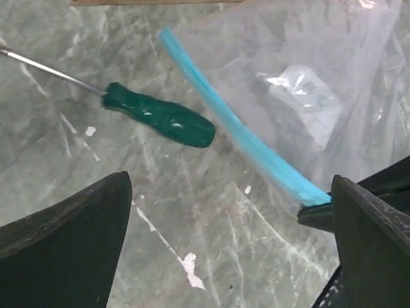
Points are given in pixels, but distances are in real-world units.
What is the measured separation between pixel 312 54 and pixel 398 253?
0.274 metres

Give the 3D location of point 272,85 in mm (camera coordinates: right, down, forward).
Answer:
(53, -52, 311)

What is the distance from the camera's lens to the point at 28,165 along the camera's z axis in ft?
0.912

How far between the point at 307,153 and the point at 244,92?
0.070 metres

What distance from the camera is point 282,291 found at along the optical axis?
1.233 feet

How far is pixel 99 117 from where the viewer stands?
0.302m

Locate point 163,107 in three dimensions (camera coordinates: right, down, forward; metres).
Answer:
(-0.029, -0.034, 0.305)

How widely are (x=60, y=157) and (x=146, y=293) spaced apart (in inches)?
4.57

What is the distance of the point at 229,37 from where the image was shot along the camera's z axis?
308mm

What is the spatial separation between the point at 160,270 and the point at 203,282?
0.128ft

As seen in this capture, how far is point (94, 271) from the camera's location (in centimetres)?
12.0

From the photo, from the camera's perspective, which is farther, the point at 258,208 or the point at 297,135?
the point at 258,208

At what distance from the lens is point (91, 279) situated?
0.118 meters

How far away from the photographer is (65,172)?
0.949 ft

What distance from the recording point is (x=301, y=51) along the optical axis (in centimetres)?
32.8

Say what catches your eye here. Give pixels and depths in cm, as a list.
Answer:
- green-handled screwdriver (158, 114): 30.3 cm

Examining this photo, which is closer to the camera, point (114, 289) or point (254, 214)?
point (114, 289)

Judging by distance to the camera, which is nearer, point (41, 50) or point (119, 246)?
point (119, 246)
